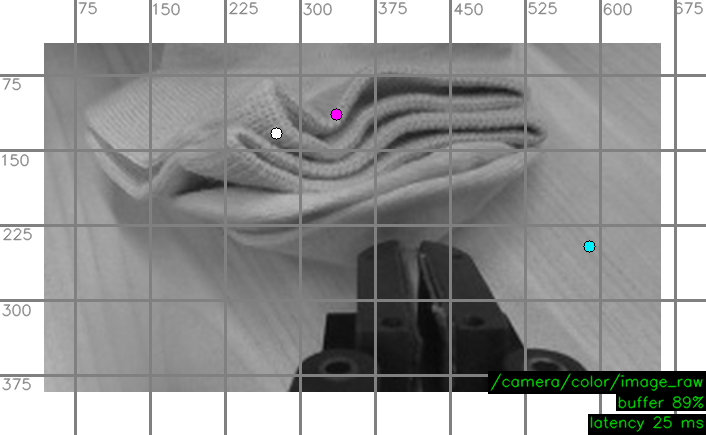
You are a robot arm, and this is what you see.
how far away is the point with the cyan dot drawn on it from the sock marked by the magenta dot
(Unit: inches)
2.5 in.
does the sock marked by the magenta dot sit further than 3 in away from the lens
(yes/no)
Yes.
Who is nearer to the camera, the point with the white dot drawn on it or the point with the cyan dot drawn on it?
The point with the white dot drawn on it.
